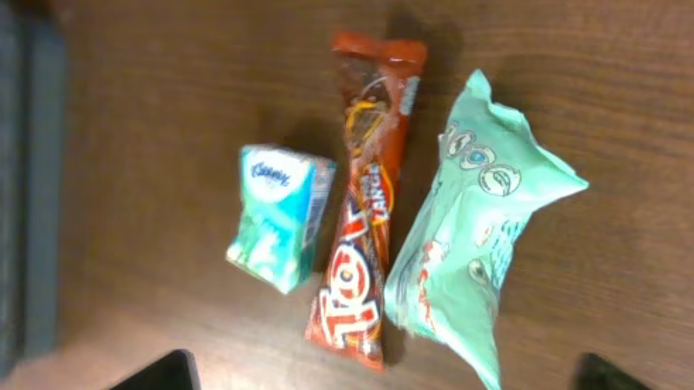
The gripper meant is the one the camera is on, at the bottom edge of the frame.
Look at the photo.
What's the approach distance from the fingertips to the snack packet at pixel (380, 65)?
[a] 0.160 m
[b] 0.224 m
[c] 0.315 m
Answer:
[a]
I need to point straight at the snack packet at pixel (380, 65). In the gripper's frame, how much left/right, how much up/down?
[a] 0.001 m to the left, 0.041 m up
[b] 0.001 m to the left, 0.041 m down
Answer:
[a]
